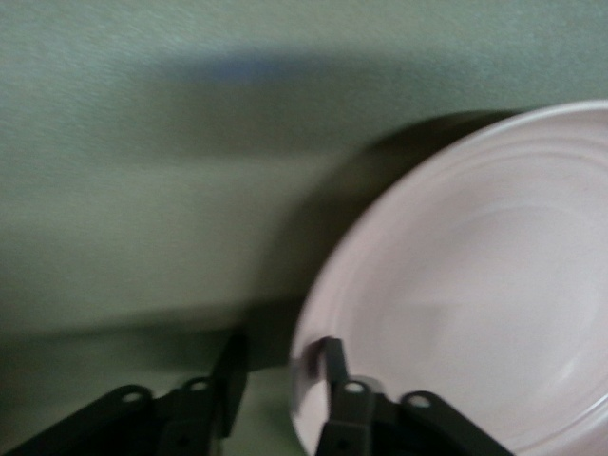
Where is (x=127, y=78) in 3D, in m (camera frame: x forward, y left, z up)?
(0.114, 0.056, 0.048)

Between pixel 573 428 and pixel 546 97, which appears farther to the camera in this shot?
pixel 573 428

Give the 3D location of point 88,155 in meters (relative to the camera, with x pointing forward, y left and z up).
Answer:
(0.120, 0.072, 0.025)

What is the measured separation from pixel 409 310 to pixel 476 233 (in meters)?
0.042

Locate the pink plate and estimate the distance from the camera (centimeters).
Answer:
[475,314], 16.5 centimeters

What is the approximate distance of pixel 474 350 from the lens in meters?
0.172

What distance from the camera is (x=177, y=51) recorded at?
113mm

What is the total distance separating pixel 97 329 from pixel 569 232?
19.9 cm

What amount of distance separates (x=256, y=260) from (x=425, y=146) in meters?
0.077

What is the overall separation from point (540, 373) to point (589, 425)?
0.046m

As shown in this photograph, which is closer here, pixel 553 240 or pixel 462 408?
pixel 553 240

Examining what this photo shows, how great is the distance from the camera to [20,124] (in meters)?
0.114

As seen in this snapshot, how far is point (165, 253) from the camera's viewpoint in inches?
5.35

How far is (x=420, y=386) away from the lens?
6.87 inches

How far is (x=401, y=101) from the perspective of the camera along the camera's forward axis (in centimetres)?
12.8

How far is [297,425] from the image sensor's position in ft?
0.477

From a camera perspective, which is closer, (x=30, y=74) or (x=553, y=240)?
(x=30, y=74)

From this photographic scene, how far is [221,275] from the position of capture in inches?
5.60
